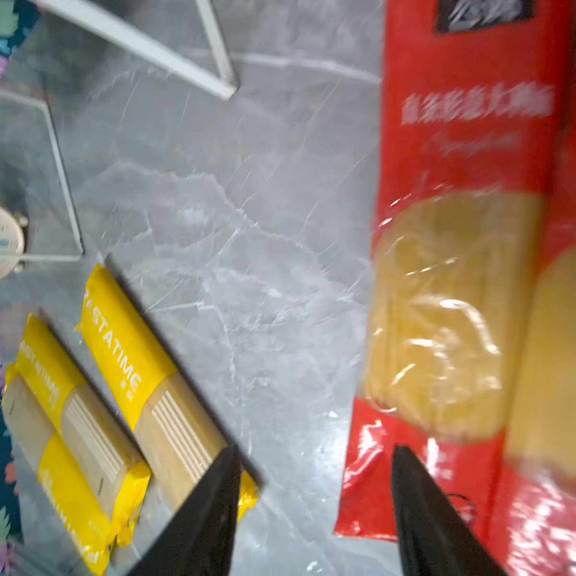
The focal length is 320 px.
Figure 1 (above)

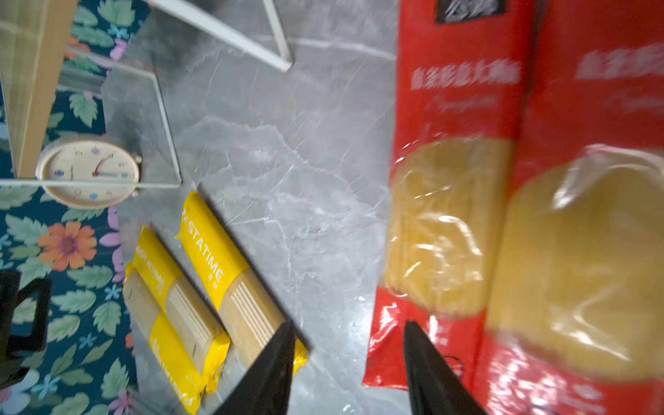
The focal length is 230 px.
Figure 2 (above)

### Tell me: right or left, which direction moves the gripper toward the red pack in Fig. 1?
right

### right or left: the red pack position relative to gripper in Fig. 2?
right

